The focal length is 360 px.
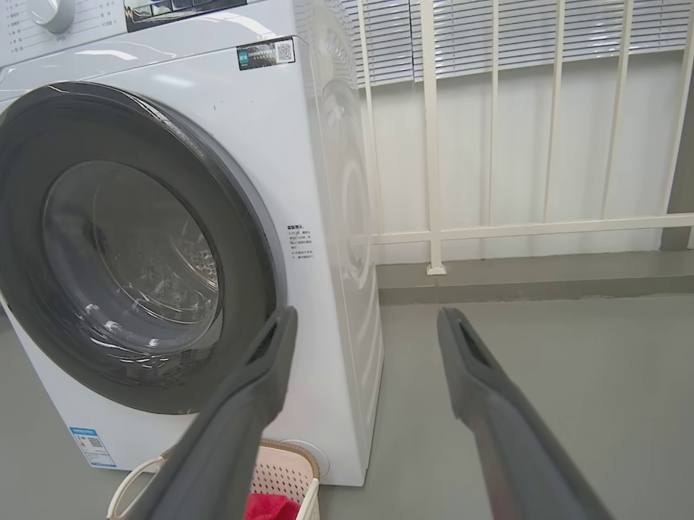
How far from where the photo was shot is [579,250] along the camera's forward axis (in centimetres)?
149.6

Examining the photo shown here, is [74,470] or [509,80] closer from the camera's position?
[74,470]

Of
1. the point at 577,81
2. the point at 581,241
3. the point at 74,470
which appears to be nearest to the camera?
the point at 74,470

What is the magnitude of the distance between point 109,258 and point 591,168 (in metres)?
1.561

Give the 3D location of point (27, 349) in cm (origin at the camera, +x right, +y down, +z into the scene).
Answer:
(-61.2, 17.2, 66.1)

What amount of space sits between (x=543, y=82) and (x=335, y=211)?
1211 mm

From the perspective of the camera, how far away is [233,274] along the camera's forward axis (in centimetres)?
49.0

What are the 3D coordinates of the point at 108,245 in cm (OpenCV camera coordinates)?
(-41.2, -2.4, 61.7)

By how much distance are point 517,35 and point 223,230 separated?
4.275 ft

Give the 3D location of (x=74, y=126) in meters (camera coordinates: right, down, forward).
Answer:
(-0.348, -0.170, 0.463)

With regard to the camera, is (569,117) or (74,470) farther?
(569,117)

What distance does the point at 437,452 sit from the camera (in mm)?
707

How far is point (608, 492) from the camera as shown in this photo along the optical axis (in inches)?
21.88

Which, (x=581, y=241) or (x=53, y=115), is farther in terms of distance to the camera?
(x=581, y=241)

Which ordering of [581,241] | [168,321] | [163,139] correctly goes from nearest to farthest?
[163,139] → [168,321] → [581,241]

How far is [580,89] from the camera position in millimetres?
1279

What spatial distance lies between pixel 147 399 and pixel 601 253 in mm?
1685

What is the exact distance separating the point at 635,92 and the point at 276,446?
5.357 ft

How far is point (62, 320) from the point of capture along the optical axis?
0.592 m

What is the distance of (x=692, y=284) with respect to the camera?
117.0 cm

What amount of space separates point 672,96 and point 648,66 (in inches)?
5.62

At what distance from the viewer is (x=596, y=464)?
2.049 ft

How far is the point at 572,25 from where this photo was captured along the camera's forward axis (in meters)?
1.188
